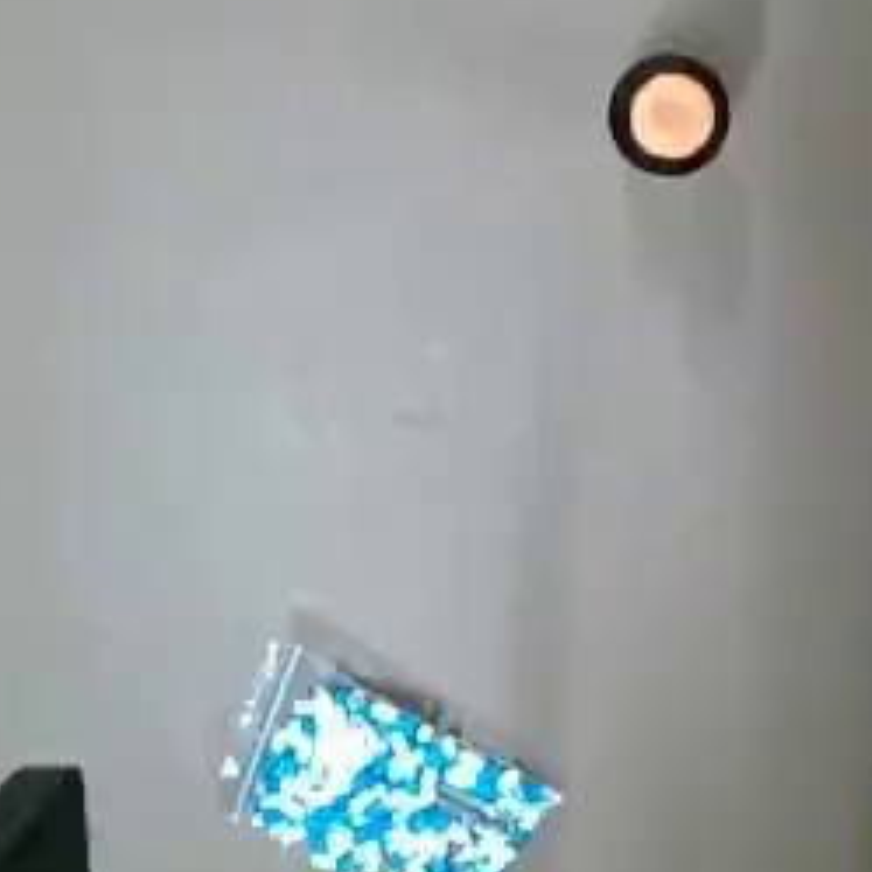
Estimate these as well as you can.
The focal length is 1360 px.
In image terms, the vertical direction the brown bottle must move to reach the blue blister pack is down.
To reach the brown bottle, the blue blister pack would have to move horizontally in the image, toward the right.
